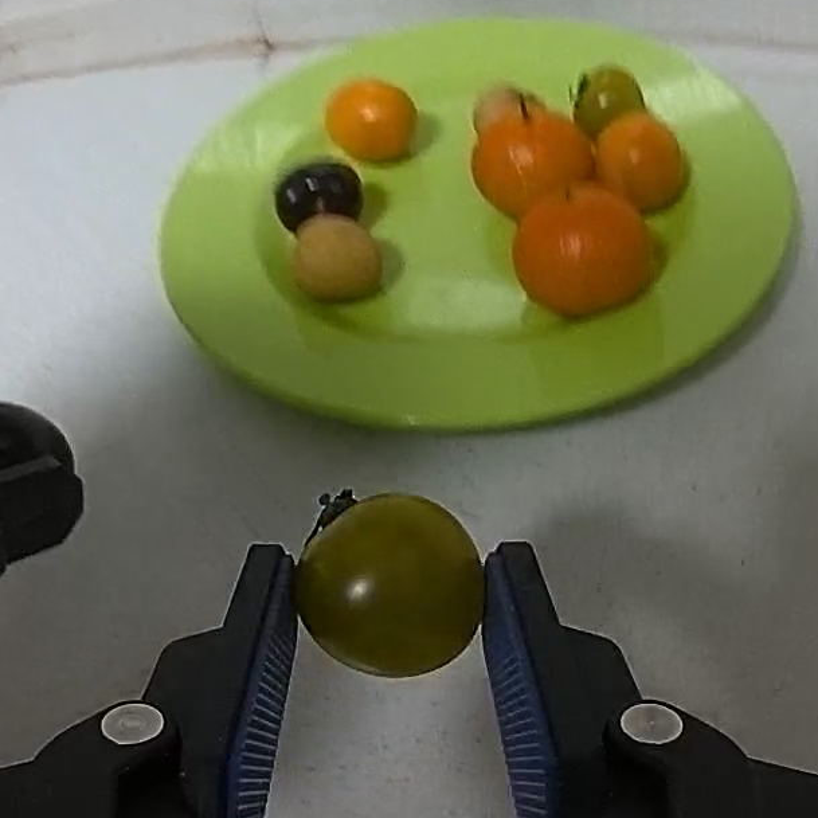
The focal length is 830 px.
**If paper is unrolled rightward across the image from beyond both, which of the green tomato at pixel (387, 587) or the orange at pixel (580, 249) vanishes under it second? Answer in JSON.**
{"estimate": "the orange"}

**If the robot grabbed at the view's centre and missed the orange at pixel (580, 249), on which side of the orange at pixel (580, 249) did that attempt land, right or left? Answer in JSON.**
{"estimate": "left"}

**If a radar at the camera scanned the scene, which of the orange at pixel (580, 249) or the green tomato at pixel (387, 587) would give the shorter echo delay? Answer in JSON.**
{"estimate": "the green tomato"}

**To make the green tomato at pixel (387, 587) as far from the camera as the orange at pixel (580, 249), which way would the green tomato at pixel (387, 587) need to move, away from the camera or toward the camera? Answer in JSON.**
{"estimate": "away from the camera"}

